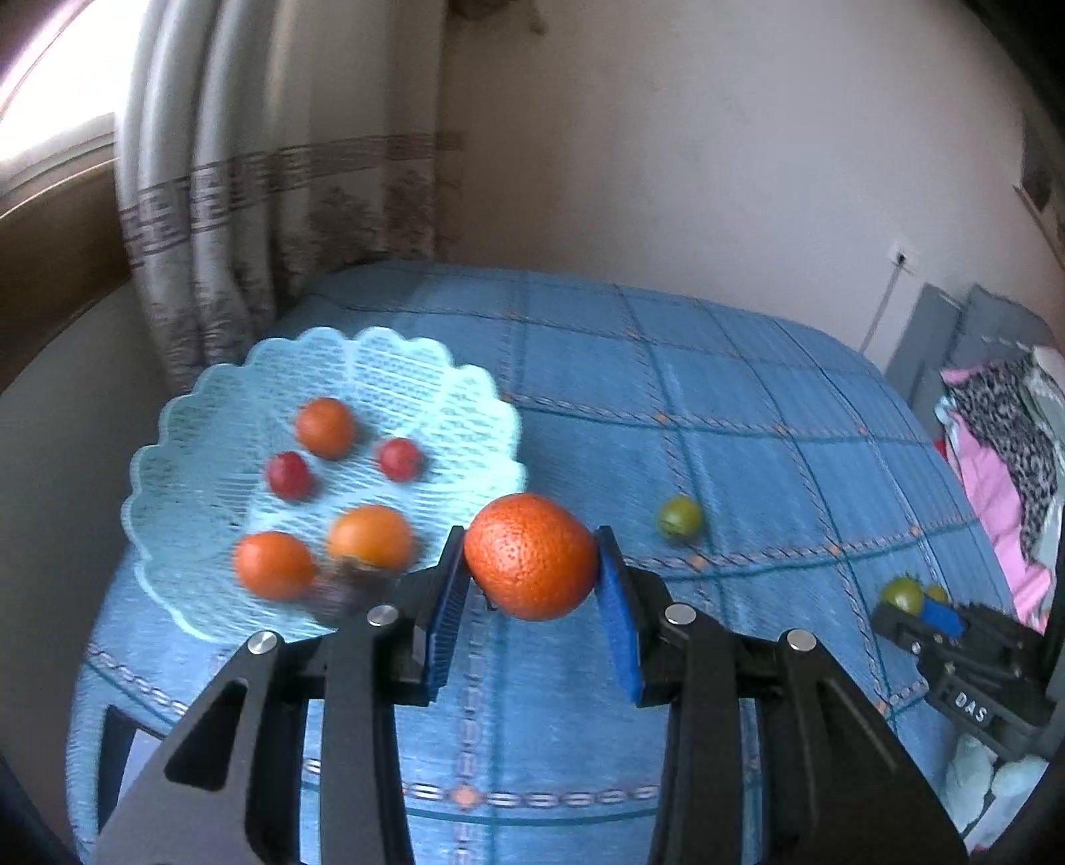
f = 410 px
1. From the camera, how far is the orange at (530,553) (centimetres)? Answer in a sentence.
In this image, the depth of the orange at (530,553) is roughly 9.8 cm.
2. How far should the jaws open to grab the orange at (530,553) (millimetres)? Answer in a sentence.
A grasp on the orange at (530,553) requires a jaw opening of about 36 mm.
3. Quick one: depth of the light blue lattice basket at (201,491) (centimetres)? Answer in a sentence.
From the lens, the light blue lattice basket at (201,491) is about 18.4 cm away.
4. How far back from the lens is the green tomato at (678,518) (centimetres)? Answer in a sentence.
The green tomato at (678,518) appears at a camera distance of 22.5 cm.
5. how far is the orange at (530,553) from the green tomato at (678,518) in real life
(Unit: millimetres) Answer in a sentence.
The vector from the green tomato at (678,518) to the orange at (530,553) has a length of 154 mm.
